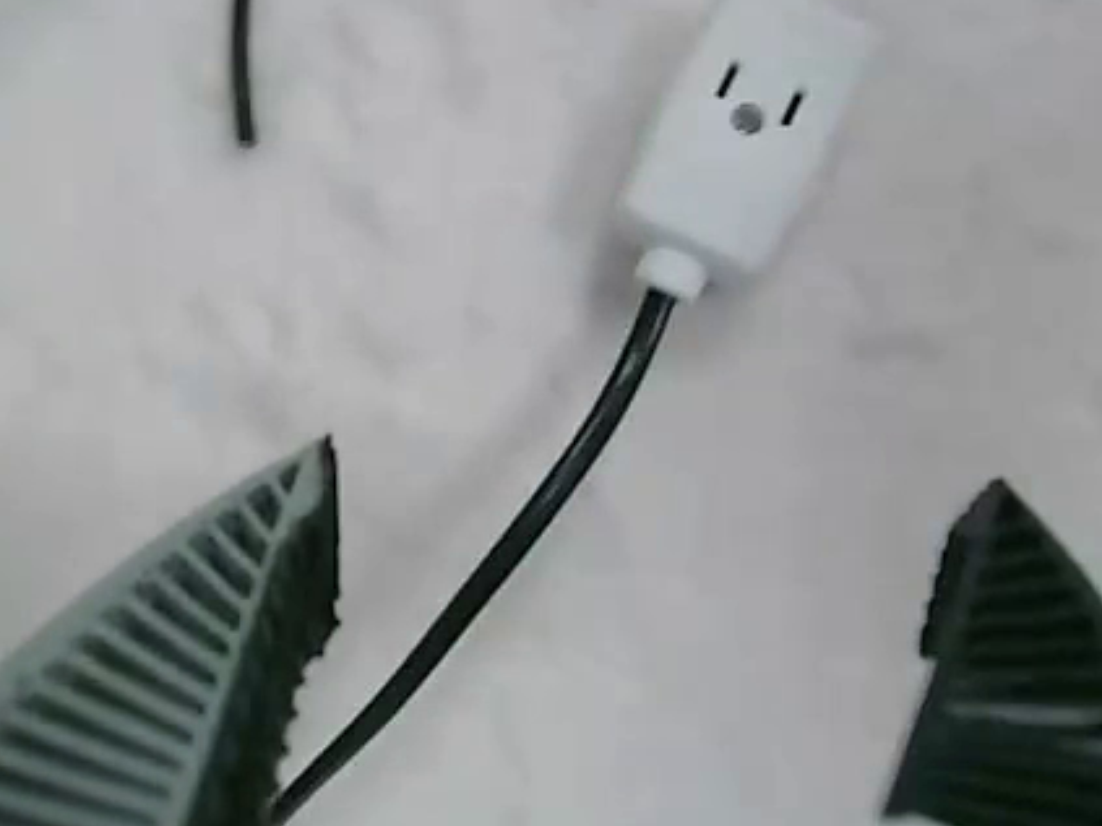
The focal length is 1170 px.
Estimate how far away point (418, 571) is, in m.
0.220
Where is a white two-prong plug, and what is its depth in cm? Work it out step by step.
Position in the image: (738, 142)
Edges: (665, 290), (810, 1)
Size in pixels = √((810 − 665)² + (290 − 1)²) = 323 px
Physical size ≈ 6.2 cm
Distance = focal length × physical size / size in pixels = 1170 × 6.2 / 323 = 22.5 cm
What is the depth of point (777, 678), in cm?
20.5
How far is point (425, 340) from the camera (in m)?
0.229
